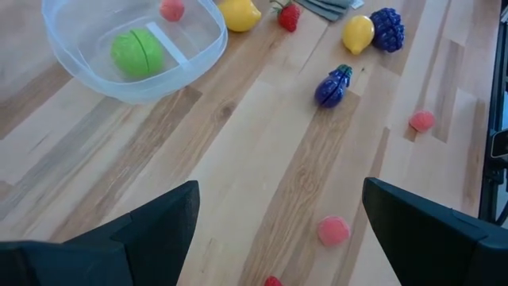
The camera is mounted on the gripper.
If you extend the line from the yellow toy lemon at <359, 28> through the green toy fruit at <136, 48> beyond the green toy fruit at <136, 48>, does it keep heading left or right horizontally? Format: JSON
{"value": "left"}
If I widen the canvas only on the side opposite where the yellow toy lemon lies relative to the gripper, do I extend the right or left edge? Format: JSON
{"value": "left"}
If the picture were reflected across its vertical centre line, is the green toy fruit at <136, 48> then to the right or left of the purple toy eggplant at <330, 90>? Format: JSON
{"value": "right"}
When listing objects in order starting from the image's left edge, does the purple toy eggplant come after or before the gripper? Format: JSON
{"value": "after"}
